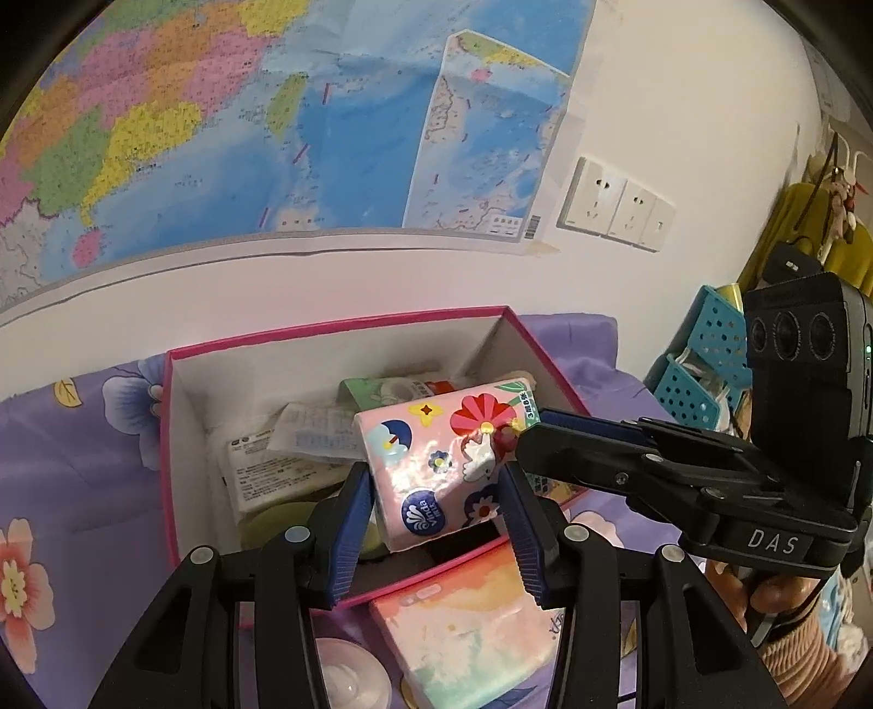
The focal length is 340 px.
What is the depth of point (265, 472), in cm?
21.1
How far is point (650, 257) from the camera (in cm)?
43.4
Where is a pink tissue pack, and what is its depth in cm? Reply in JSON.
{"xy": [437, 451], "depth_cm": 11.4}
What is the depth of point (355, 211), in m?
0.236
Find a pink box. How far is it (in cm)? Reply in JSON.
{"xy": [222, 387], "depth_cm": 21.7}
